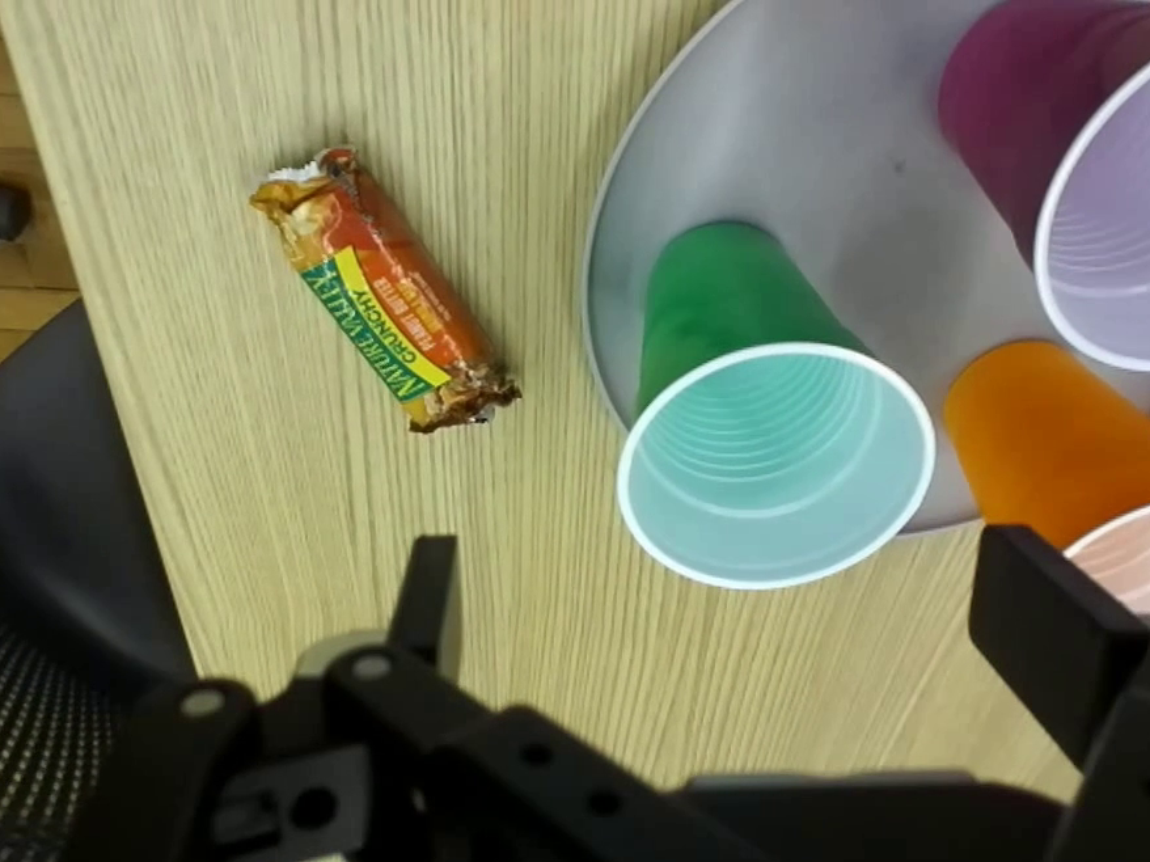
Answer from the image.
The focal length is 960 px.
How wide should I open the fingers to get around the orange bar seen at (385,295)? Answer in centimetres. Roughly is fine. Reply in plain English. To fit around the orange bar seen at (385,295), the fingers should spread 4 centimetres.
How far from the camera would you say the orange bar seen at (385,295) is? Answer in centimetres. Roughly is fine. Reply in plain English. Looking through the camera, the orange bar seen at (385,295) is about 35 centimetres away.
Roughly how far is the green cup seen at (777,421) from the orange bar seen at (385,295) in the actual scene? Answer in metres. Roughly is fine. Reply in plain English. Measured point to point, the green cup seen at (777,421) and the orange bar seen at (385,295) are 0.15 metres apart.
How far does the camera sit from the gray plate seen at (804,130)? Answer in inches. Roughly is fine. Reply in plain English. Relative to the camera, the gray plate seen at (804,130) sits at a depth of 13 inches.
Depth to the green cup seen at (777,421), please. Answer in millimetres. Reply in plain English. The z-distance from the camera to the green cup seen at (777,421) is 340 millimetres.
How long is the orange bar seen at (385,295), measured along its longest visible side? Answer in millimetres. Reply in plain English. End to end, the orange bar seen at (385,295) spans about 115 millimetres.
